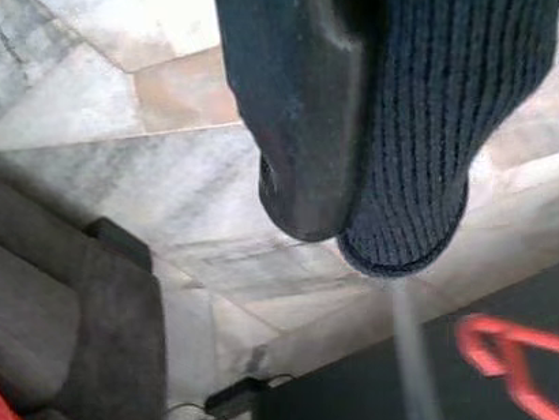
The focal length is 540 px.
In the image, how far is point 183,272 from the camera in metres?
1.014

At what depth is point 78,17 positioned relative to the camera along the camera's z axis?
0.714 m

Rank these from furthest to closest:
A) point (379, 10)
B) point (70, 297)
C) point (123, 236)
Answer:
point (123, 236) → point (70, 297) → point (379, 10)

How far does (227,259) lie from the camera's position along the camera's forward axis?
99.9 cm

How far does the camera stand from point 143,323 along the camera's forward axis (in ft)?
2.696

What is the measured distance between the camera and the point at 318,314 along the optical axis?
1.135m

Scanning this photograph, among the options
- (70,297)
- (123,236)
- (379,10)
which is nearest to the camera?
(379,10)

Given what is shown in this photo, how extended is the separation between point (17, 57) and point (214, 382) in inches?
32.57

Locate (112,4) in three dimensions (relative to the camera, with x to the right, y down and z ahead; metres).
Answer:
(-0.198, -0.245, 0.705)

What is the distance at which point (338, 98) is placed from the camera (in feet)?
0.253

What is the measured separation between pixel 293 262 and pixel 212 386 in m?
0.468

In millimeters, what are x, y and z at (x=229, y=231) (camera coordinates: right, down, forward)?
(-84, 38, 956)

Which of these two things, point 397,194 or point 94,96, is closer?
point 397,194

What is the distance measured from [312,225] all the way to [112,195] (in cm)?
85.2

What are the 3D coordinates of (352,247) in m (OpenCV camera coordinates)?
(0.013, 0.007, 0.099)

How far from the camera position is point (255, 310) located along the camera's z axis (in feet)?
3.628

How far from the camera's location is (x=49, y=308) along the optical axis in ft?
2.136

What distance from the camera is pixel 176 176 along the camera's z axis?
876mm

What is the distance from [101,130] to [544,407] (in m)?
0.729

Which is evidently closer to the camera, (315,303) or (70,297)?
(70,297)

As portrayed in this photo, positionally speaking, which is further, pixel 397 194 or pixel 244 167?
pixel 244 167

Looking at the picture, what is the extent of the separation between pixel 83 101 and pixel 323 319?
0.633m

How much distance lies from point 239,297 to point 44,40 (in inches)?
21.81
